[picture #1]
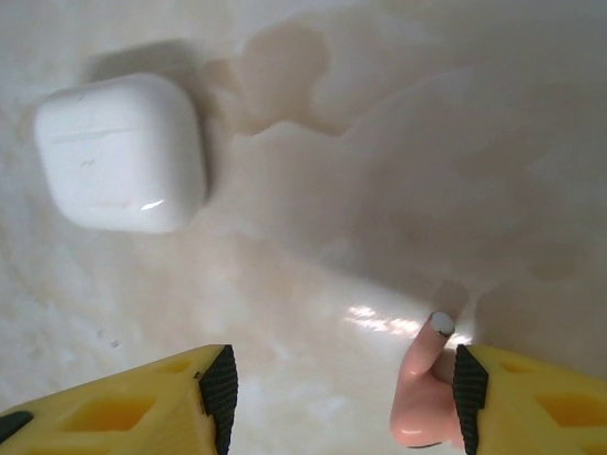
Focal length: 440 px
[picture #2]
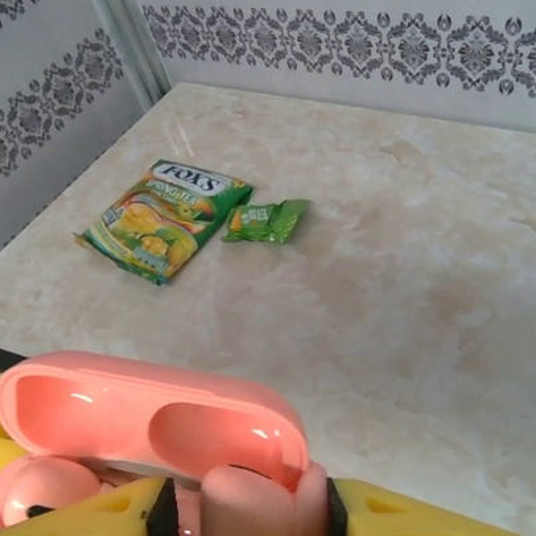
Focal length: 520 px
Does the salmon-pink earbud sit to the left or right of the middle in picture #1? right
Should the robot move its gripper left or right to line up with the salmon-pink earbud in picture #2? left
